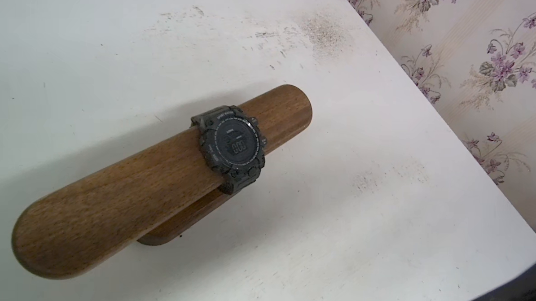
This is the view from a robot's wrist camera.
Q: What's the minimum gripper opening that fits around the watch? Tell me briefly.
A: Looks like 2.0 inches.
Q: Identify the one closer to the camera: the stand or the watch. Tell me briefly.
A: Looks like the stand.
